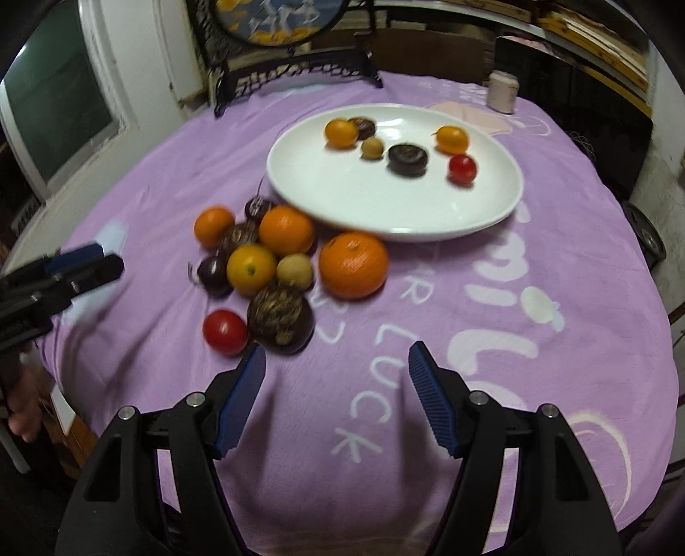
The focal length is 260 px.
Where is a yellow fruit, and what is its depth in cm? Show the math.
Position in the image: (251, 268)
Endpoints: (229, 283), (271, 252)
Span in the image = sqrt((271 - 229)^2 + (283 - 252)^2) = 52 px
Physical span: about 3.5 cm
Distance from the camera = focal length * physical span / span in the image = 260 * 3.5 / 52 = 17.5 cm
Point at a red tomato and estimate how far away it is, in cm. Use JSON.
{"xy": [225, 332], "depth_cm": 14.5}
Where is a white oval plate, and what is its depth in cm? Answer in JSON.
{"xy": [342, 202], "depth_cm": 22.4}
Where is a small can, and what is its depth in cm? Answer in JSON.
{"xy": [502, 92], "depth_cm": 34.7}
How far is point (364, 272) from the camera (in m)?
0.16
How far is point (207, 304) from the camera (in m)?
0.18
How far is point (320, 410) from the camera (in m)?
0.14
